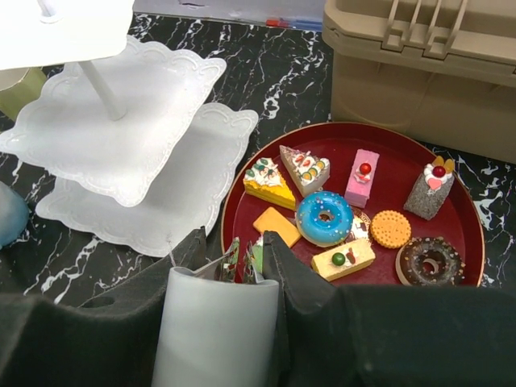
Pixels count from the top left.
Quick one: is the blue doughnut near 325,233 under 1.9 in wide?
no
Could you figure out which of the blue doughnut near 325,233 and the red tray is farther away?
I think the red tray.
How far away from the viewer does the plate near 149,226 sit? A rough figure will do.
Approximately 18 in.
